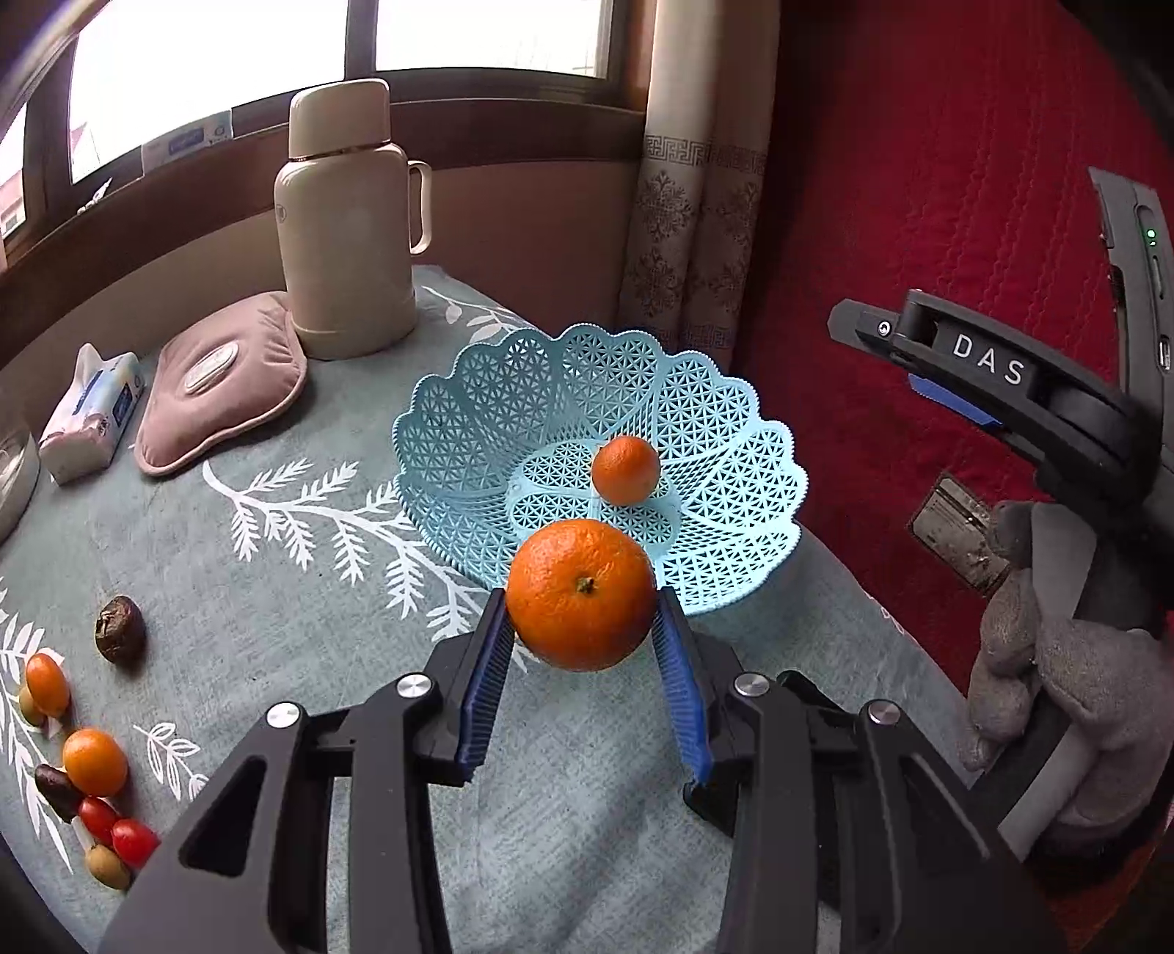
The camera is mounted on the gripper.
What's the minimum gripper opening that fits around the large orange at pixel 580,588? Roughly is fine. approximately 4 centimetres
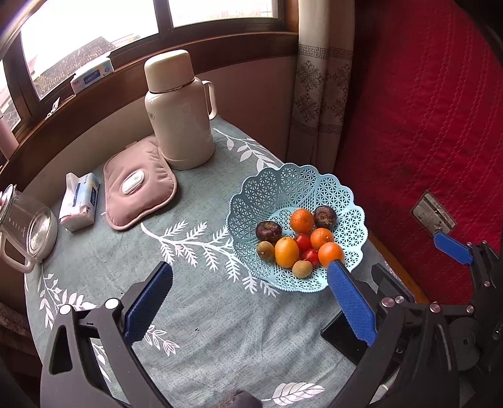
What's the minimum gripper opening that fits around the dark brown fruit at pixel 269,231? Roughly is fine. approximately 4 centimetres
